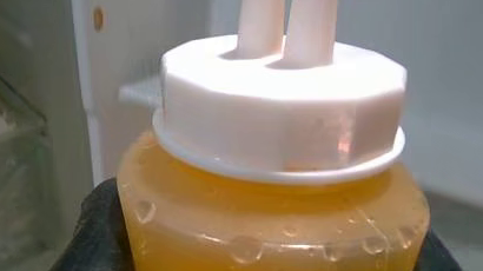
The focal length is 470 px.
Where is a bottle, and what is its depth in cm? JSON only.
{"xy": [277, 217], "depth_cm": 6.0}
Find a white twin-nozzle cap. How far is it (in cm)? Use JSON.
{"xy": [266, 105], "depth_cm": 5.7}
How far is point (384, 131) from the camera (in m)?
0.063
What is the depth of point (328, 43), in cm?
6.3
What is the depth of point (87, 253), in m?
0.065
